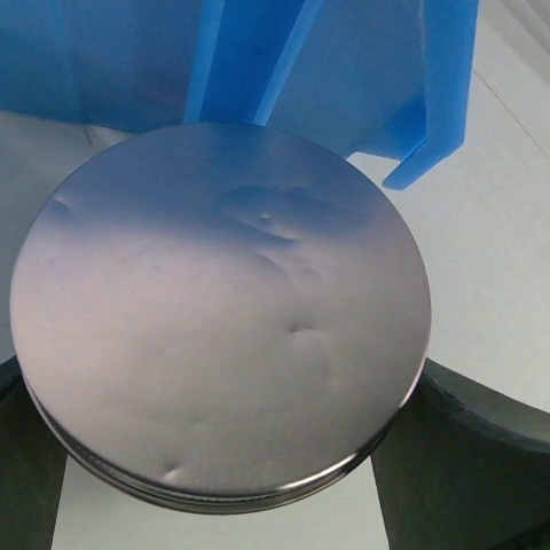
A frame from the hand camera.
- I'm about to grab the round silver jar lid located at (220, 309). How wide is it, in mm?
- Something like 78 mm.
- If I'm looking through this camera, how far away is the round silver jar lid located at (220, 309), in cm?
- That's 9.2 cm.
